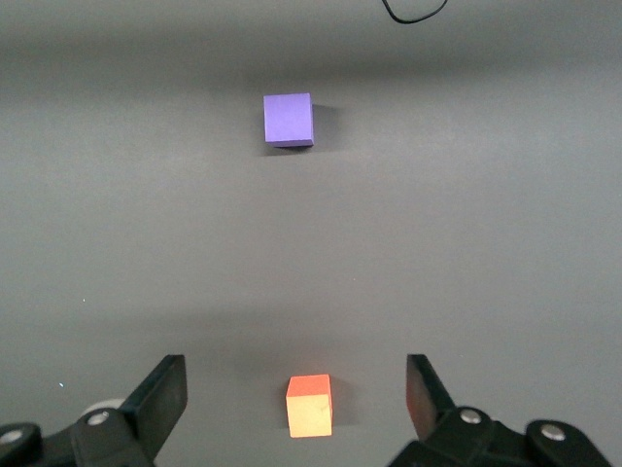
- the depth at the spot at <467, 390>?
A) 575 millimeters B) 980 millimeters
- A) 575 millimeters
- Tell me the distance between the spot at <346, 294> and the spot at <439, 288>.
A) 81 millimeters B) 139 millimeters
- B) 139 millimeters
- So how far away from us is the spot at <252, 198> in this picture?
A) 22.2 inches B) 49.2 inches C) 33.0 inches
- A) 22.2 inches
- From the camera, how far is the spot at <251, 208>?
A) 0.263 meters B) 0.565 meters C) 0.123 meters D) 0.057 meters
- B) 0.565 meters
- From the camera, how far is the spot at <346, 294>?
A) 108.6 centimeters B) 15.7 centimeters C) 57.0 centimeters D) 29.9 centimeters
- C) 57.0 centimeters
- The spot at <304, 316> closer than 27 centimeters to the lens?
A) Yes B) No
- B) No
